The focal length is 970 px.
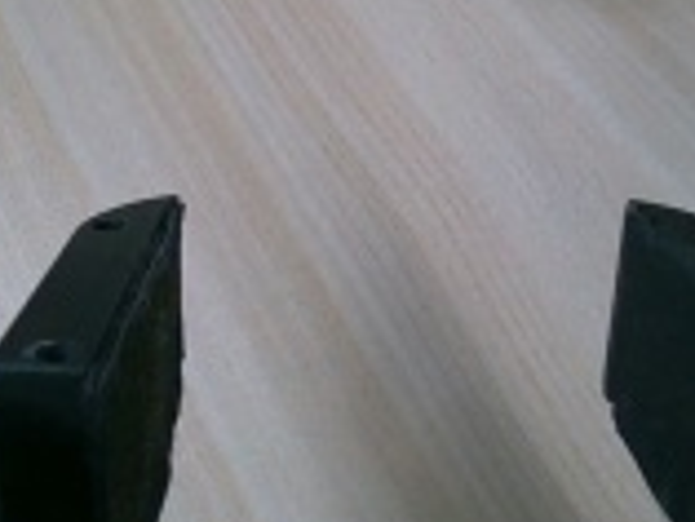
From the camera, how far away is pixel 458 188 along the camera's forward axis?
16.5cm

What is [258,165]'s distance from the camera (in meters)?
0.17

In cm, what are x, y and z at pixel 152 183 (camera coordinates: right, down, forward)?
(-3.5, -1.4, 17.2)

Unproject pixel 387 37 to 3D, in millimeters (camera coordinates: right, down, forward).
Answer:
(7, -41, 176)

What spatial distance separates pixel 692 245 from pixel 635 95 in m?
0.08

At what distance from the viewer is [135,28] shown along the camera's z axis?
0.602 feet

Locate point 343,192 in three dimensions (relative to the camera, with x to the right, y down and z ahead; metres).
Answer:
(-0.001, -0.012, 0.167)

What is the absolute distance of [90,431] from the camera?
0.07 metres

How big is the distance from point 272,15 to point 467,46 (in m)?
0.04

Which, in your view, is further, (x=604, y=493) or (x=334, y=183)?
(x=334, y=183)

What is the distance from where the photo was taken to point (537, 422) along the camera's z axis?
0.15 m

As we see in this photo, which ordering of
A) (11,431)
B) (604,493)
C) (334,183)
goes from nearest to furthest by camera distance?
(11,431) → (604,493) → (334,183)

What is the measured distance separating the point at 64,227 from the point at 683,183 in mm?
107

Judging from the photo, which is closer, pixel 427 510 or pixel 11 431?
pixel 11 431

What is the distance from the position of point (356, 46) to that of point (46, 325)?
0.11 m

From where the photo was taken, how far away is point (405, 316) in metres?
0.16

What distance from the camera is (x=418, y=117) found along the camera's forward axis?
0.558 feet

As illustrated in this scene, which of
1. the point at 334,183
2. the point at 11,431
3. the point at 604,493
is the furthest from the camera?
the point at 334,183

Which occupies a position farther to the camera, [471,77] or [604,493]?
[471,77]

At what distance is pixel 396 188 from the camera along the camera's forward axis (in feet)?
0.55

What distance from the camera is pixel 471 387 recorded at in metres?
0.15

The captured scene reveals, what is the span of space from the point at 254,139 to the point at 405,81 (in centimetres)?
2.9

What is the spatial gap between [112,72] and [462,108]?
0.07 m
